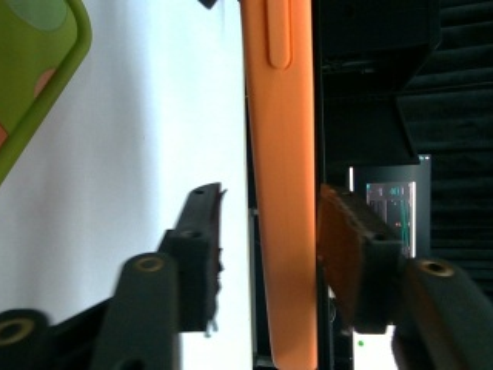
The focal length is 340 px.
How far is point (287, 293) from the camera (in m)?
0.09
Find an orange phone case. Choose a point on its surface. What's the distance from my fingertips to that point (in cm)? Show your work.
Where the fingertips would meet: at (263, 204), depth ≈ 11.2 cm
Orange phone case: at (276, 19), depth ≈ 7.2 cm
Forward = object depth − fingertip depth = 7.2 − 11.2 = -4.0 cm
Right of the fingertips ≈ 0.0 cm
Down from the fingertips ≈ -4.2 cm
Distance = √(forward² + right² + down²) = √((-4.0)² + 0.0² + (-4.2)²) = 5.8 cm
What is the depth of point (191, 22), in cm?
28.5
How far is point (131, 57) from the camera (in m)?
0.19
